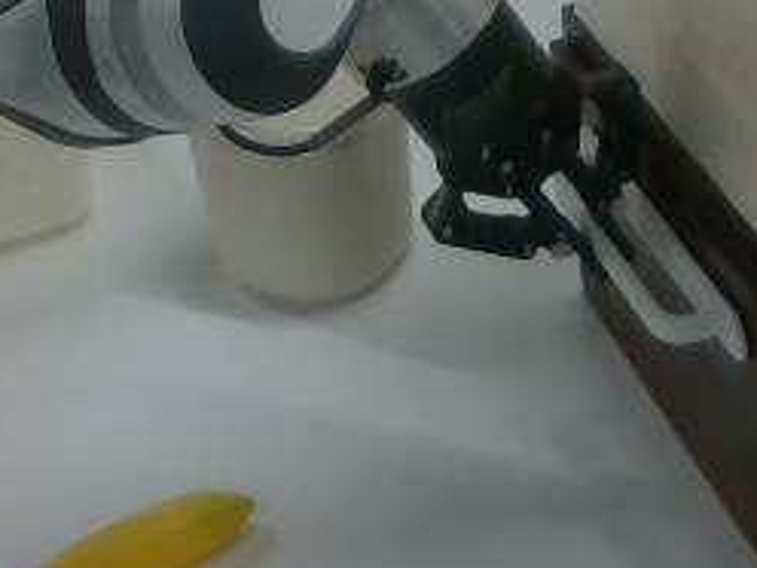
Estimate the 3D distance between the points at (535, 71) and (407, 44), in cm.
7.7
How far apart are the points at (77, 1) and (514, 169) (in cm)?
24.7
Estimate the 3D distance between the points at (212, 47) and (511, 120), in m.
0.193
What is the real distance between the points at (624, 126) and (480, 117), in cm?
9.3
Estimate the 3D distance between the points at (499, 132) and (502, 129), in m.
0.002
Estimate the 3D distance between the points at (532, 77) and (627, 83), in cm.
6.2
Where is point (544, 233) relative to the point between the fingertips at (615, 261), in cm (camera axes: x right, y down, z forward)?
-4.1, -1.5, -2.9
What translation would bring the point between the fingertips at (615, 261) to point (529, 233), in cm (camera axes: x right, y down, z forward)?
-4.9, -1.5, -3.1
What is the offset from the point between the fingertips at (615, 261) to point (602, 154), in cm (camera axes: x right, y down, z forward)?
-1.0, -5.6, -2.4
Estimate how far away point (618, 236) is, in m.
0.964
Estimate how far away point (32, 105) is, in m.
0.824
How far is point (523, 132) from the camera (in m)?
0.920
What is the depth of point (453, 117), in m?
0.880
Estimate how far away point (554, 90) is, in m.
0.913
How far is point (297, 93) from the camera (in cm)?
77.4
